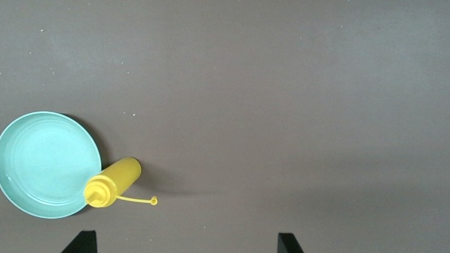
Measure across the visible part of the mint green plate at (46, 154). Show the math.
Physical size ≈ 19.8 cm
Opposite edges: (24, 211), (66, 116)
Size in pixels = √((66 − 24)² + (211 − 116)²) = 104 px
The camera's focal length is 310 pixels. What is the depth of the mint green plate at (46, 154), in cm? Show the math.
Distance = focal length × physical size ÷ size in pixels = 310 × 19.8 ÷ 104 = 59.0 cm
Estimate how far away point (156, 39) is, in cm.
54.5
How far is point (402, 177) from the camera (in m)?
0.557
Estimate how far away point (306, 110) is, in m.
0.550
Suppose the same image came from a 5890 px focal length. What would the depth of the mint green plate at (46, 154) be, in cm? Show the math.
Distance = focal length × physical size ÷ size in pixels = 5890 × 19.8 ÷ 104 = 1121.4 cm
